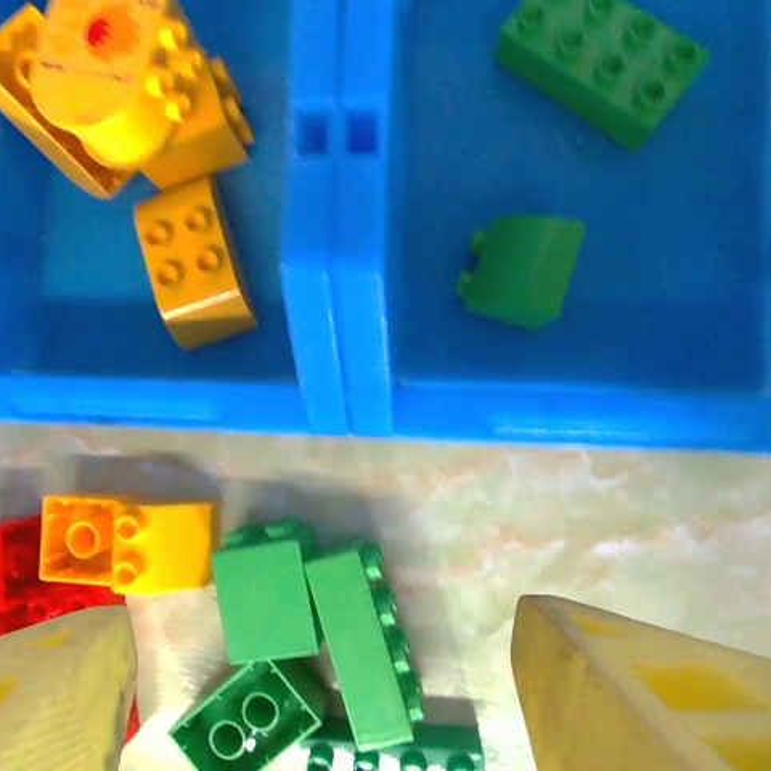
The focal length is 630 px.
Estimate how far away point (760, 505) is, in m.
0.22
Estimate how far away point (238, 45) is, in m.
0.26
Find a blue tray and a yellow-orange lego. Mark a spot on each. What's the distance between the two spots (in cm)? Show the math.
Blue tray: at (683, 344), depth ≈ 22.1 cm
Yellow-orange lego: at (204, 309), depth ≈ 23.3 cm
Gap in the image plane ≈ 17.3 cm
Depth gap = 23.3 − 22.1 = 1.2 cm
Distance = √(gap in the image plane² + depth gap²) = √(17.3² + 1.2²) = 17.3 cm
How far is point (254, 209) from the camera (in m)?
0.25
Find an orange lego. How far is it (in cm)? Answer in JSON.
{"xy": [208, 145], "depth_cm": 23.1}
